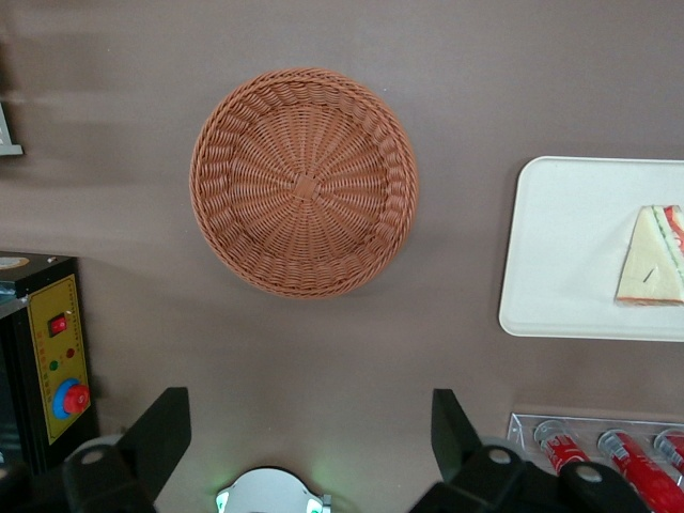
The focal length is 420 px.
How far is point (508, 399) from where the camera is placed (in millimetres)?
670

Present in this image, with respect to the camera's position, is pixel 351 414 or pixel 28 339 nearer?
pixel 28 339

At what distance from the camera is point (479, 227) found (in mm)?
592

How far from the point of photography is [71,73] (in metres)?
0.551

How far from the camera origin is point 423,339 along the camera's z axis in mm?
644

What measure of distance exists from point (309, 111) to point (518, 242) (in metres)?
0.345

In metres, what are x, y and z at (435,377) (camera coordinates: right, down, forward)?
(0.145, 0.185, 0.663)

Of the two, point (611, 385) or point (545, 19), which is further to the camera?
point (611, 385)

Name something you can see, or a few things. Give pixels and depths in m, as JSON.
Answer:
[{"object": "black control box", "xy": [47, 353], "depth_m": 0.568}, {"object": "tray", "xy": [566, 247], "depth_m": 0.596}, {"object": "sandwich", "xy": [652, 261], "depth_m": 0.577}]

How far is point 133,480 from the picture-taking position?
0.091m

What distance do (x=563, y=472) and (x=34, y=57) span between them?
2.363 feet

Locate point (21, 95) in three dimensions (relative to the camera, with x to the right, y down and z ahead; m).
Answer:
(-0.439, -0.226, 0.561)

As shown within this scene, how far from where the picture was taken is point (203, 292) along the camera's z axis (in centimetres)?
63.4

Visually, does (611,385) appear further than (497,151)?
Yes

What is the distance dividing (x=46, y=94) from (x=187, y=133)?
195mm

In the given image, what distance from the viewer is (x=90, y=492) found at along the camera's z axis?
0.292 feet

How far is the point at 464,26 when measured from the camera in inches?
20.52

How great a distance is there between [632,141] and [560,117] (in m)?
0.104
